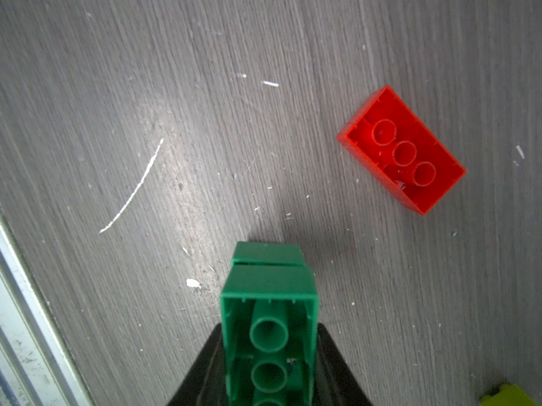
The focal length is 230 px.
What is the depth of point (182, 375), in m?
0.186
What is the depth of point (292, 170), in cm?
14.9
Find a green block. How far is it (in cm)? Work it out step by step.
Location: (269, 295)
Endpoints: (222, 323), (316, 323)
Size in pixels = 316 - 222 = 94 px
Real size ~ 3.1 cm
Distance = focal length * real size / size in pixels = 230 * 3.1 / 94 = 7.6 cm
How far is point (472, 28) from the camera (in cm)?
13.0
